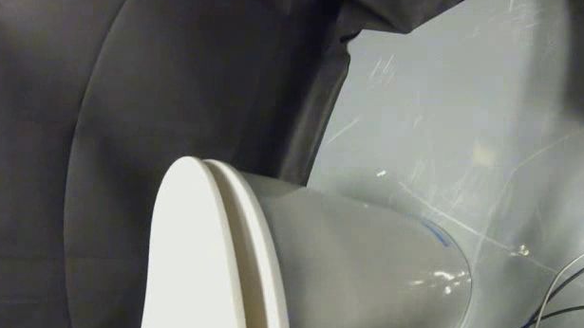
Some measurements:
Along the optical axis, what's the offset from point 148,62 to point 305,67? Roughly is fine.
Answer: 7 in behind.
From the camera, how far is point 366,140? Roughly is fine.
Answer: 25 in from the camera.
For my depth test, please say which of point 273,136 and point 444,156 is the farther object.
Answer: Point 273,136 is further.
